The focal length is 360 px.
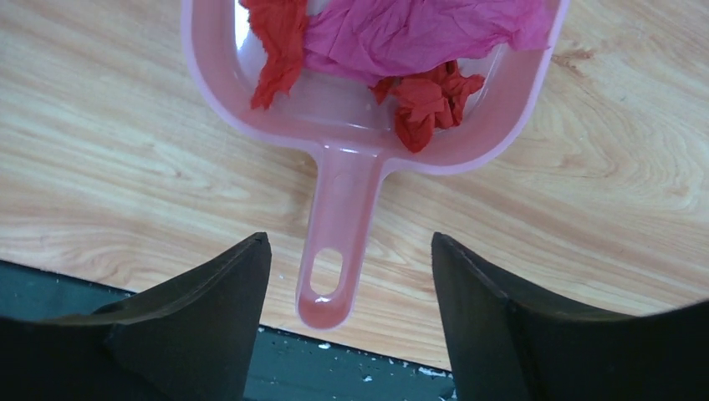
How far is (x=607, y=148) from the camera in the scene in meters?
0.188

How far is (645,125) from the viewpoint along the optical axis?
18.4cm

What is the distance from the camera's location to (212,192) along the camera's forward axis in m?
0.181

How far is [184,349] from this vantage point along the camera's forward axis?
0.243 feet

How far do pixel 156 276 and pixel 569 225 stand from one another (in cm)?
23.8

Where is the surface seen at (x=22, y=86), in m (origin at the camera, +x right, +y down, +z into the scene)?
(-0.142, -0.049, 0.154)

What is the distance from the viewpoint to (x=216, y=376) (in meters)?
0.091

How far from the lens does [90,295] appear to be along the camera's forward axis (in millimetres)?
200

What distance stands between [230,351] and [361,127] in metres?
0.112

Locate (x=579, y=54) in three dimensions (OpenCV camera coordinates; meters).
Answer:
(0.107, -0.067, 0.166)

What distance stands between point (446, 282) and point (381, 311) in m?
0.108

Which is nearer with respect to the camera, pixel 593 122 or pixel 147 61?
pixel 147 61

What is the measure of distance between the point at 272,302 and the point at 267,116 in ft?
0.364

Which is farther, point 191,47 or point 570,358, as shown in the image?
point 191,47

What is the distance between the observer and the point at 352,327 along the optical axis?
227 mm

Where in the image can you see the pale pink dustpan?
(502, 109)

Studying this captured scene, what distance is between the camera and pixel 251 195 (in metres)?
0.184

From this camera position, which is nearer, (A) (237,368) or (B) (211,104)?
(A) (237,368)
